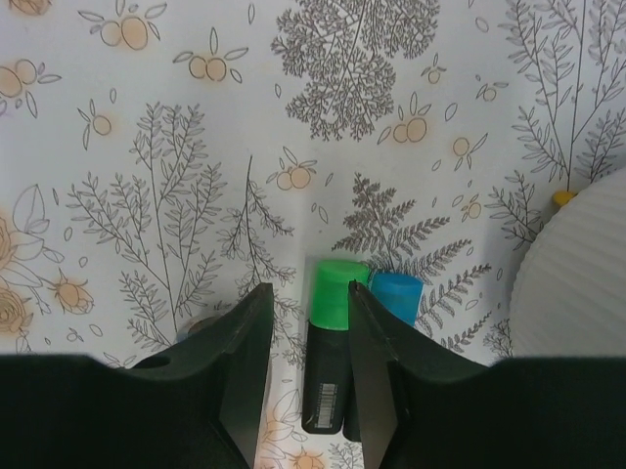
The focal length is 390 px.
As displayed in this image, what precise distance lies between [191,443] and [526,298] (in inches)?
6.48

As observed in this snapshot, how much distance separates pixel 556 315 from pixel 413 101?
4.38 inches

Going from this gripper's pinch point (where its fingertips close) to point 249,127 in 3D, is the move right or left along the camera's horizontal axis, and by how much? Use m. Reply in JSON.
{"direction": "left", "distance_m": 0.028}

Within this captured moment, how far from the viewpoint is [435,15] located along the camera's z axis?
6.62 inches

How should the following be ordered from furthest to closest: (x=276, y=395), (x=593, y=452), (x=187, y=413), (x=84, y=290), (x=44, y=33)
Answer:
(x=276, y=395), (x=84, y=290), (x=44, y=33), (x=187, y=413), (x=593, y=452)

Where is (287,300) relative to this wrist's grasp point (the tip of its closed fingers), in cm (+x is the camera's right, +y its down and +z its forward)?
(-1.3, 1.4, 5.7)

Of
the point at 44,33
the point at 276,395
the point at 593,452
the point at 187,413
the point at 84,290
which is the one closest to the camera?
the point at 593,452

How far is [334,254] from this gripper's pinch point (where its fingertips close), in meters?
0.053

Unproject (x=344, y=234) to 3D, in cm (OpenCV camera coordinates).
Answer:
(1.6, -0.2, 19.7)

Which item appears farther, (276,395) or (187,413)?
(276,395)

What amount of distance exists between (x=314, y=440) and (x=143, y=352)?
0.381 feet

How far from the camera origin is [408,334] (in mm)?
91

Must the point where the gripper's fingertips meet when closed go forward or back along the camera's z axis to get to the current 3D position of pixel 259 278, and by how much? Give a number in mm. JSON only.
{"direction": "forward", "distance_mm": 52}

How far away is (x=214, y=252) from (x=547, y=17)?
0.190 meters

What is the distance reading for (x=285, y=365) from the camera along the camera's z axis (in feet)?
0.717

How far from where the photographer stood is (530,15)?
0.170 m

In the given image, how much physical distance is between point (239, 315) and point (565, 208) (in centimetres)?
15.8

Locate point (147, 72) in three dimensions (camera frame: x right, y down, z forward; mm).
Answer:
(-74, -74, 169)

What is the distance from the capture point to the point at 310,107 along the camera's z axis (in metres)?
0.177

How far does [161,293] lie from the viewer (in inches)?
7.92

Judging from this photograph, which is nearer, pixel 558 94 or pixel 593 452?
pixel 593 452

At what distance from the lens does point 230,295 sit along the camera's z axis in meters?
0.204

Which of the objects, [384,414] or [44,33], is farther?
[44,33]

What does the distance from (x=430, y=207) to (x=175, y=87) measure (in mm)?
134

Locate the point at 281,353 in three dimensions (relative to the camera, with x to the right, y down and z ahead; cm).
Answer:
(-1.8, 6.4, 21.6)

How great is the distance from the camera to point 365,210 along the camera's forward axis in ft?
0.635

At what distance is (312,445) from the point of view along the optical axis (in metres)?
0.237
